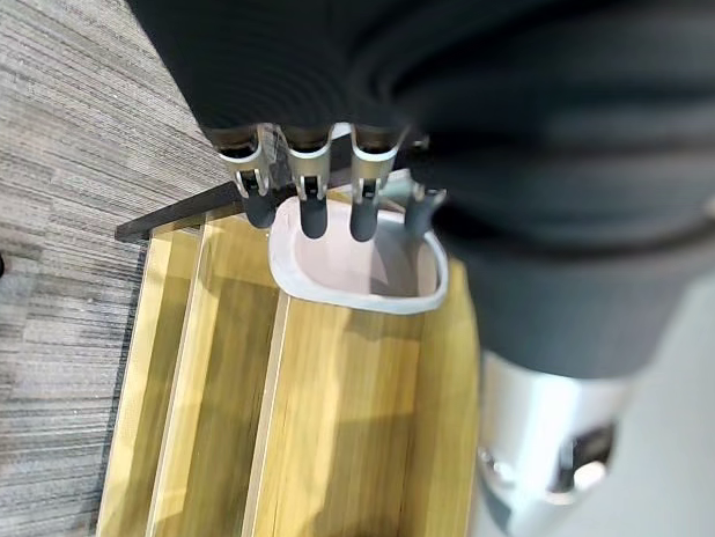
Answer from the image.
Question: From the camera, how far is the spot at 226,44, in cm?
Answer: 5.8 centimetres

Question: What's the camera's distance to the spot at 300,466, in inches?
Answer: 12.6 inches

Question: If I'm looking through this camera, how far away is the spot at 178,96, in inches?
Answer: 26.3 inches

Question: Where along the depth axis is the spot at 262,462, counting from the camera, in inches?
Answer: 11.5 inches

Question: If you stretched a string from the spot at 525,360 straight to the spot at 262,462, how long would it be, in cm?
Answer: 28.9 centimetres

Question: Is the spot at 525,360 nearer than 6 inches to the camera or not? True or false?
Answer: true

